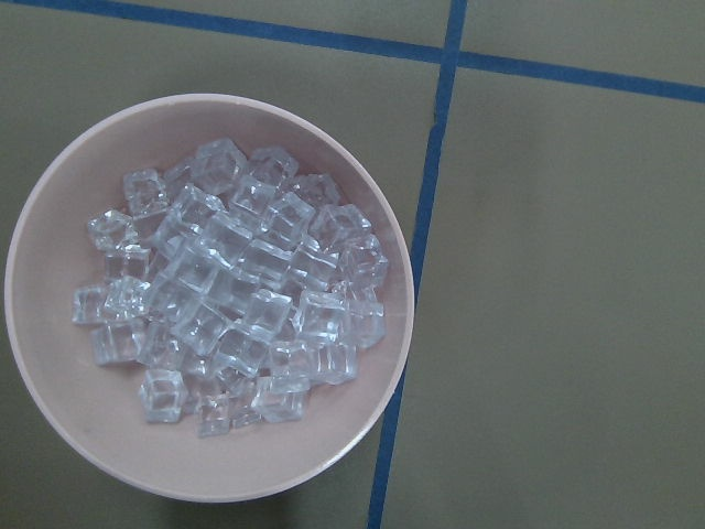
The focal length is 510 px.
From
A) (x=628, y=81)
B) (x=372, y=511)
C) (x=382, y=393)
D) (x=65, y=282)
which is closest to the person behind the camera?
(x=382, y=393)

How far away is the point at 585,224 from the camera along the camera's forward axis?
0.336 m

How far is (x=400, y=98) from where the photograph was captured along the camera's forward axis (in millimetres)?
332

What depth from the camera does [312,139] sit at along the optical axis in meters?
0.250

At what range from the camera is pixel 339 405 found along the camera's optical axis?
295 millimetres

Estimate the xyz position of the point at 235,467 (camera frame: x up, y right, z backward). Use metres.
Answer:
(-0.113, -0.065, -0.281)

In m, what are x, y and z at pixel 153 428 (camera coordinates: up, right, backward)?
(-0.096, -0.116, -0.295)

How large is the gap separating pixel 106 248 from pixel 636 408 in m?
0.356

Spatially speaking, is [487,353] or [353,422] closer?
[353,422]

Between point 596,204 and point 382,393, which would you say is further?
point 596,204

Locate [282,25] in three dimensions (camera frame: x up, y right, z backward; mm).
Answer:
(154, -46, -330)

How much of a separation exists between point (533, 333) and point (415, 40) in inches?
8.20

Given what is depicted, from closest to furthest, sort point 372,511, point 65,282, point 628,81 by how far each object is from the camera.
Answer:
point 65,282, point 628,81, point 372,511

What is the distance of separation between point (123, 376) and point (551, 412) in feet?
0.909

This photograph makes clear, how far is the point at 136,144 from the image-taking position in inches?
10.56

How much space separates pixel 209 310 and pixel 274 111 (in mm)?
117

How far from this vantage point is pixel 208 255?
28.6cm

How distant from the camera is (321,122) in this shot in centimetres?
33.5

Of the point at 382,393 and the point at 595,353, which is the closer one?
the point at 382,393

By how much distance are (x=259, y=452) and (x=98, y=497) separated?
154mm

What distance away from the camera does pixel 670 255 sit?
33.6 cm

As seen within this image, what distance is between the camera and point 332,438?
10.74 inches

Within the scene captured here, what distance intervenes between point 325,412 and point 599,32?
0.965 ft
